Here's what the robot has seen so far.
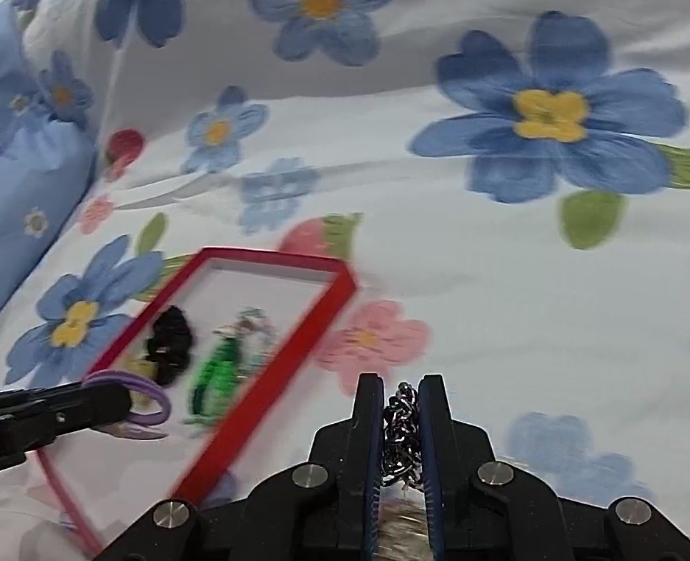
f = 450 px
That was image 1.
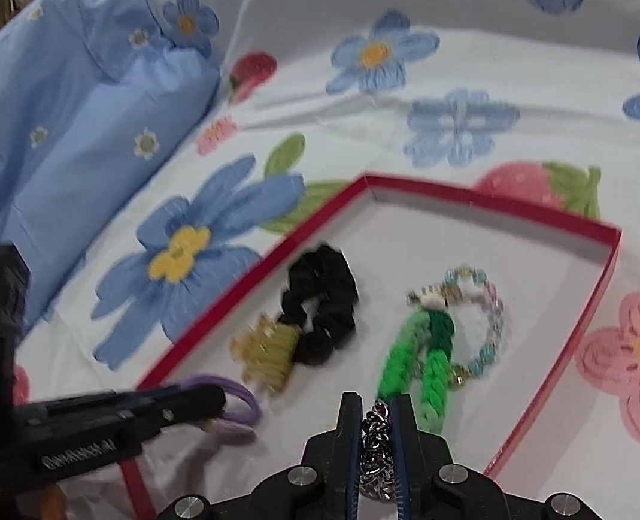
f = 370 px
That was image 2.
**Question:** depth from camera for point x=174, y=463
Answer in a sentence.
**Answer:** I'd say 19.8 centimetres.

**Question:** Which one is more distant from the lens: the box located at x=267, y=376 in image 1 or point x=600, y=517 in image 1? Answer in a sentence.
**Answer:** The box located at x=267, y=376 in image 1, it's more distant.

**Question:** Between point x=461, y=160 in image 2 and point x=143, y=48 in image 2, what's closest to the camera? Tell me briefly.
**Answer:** Going with point x=461, y=160 in image 2.

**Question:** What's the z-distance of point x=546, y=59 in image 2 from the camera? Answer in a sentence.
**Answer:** The camera is 28.3 centimetres from point x=546, y=59 in image 2.

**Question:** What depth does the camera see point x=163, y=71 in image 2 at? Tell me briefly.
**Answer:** 56.9 centimetres, roughly.

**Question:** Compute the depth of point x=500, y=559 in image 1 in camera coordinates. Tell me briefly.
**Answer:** Roughly 5.9 centimetres from the viewpoint.

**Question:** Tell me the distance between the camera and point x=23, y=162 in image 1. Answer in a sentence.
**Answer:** The camera is 65.5 centimetres from point x=23, y=162 in image 1.

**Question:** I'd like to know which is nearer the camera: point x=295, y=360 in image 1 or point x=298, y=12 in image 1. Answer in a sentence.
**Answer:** I'd say point x=295, y=360 in image 1.

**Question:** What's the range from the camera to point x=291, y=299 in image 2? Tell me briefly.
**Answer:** 23.8 centimetres, roughly.

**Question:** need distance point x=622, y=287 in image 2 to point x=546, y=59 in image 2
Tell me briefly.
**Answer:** 26.7 centimetres

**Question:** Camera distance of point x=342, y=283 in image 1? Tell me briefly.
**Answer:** Close to 34.7 centimetres.

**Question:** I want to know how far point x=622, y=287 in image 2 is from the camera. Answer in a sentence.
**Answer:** It's about 15.0 centimetres away.

